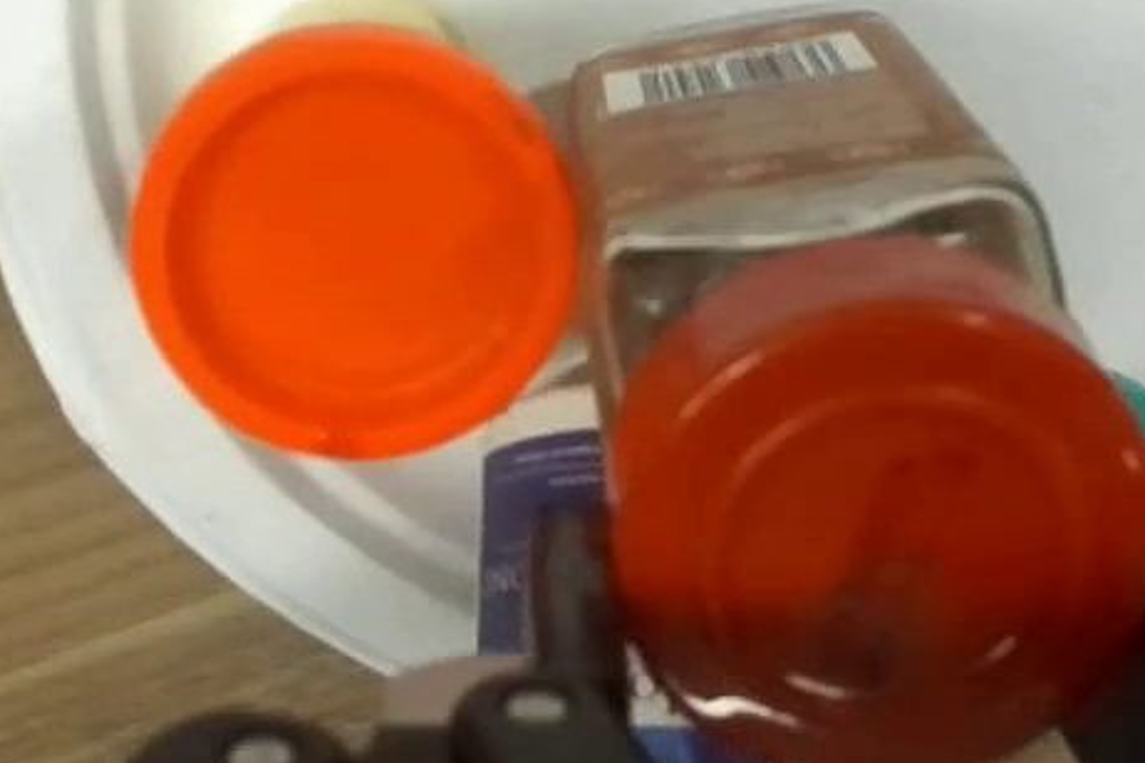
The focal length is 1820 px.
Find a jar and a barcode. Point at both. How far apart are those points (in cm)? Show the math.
Jar: at (888, 504), depth ≈ 14.6 cm
Barcode: at (811, 58), depth ≈ 21.8 cm
Difference in the image plane ≈ 4.9 cm
Depth difference = 21.8 - 14.6 = 7.2 cm
Total distance = √(difference in the image plane² + depth difference²) = √(4.9² + 7.2²) = 8.7 cm
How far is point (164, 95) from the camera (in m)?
0.239
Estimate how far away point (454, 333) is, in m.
0.195
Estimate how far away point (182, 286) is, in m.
0.193
